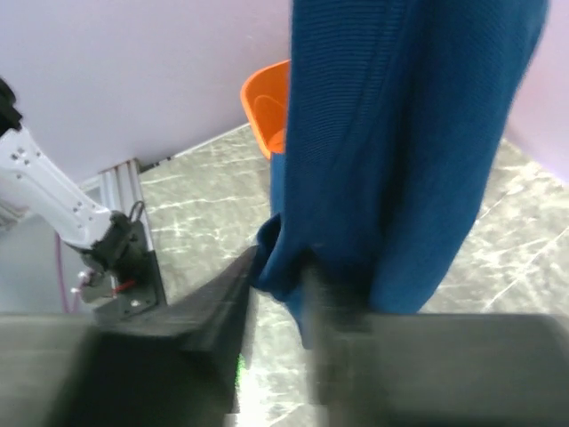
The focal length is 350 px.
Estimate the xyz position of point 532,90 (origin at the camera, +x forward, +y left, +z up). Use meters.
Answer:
(0.588, -0.409, 0.206)

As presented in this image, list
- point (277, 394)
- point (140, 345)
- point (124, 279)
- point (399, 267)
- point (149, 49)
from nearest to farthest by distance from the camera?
point (140, 345)
point (399, 267)
point (277, 394)
point (124, 279)
point (149, 49)

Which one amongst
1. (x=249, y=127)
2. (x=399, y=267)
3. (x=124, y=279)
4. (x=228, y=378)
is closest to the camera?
(x=228, y=378)

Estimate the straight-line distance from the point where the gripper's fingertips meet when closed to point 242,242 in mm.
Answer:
504

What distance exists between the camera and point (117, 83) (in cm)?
68.9

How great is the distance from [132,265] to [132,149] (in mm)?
323

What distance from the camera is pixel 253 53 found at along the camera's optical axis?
757 millimetres

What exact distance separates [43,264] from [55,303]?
0.106 m

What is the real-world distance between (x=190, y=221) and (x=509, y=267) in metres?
0.564

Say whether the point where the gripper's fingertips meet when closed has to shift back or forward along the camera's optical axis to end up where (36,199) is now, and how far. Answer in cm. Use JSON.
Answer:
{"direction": "forward", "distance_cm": 28.3}

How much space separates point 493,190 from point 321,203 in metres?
0.615

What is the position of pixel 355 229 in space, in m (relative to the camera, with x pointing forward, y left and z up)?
(0.123, -0.022, -0.006)

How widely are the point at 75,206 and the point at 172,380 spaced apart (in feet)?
1.660

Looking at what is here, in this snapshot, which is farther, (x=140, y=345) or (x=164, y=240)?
(x=164, y=240)

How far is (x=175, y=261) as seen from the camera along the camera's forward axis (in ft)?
2.130

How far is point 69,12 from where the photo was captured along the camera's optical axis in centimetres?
57.9

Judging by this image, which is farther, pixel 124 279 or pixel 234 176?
pixel 234 176

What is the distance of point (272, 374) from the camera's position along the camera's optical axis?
0.507 meters

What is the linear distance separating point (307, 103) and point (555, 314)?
568 millimetres

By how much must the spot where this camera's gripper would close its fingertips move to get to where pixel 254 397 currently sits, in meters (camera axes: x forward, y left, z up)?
(0.344, 0.047, -0.245)

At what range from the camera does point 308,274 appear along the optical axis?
11.2 cm

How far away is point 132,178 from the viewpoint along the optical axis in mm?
790

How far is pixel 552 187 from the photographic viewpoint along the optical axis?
0.598 metres

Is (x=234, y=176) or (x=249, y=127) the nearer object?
(x=234, y=176)

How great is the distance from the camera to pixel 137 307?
59.4 centimetres

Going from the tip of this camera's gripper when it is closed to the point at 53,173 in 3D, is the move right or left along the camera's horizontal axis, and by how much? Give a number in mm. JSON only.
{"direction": "left", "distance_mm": 295}

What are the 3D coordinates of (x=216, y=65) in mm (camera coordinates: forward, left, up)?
(743, 160, 312)
